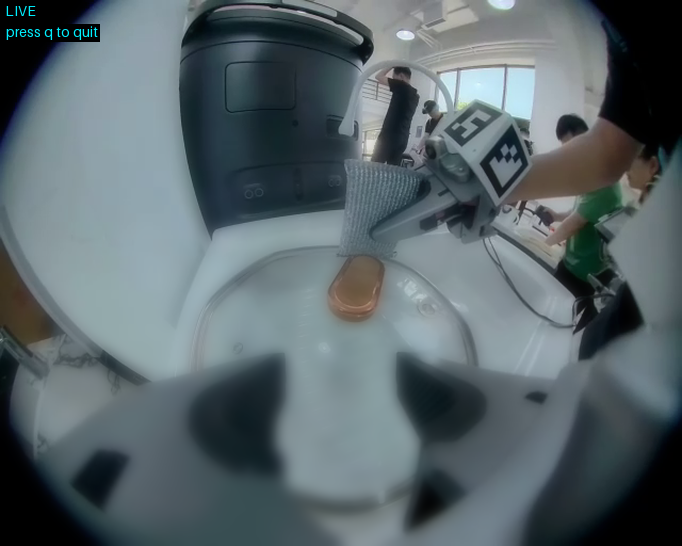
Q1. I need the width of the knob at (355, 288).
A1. 0.037 meters

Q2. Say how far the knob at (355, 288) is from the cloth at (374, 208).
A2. 0.108 meters

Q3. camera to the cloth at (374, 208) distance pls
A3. 0.177 meters

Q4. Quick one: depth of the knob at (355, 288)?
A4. 0.118 meters

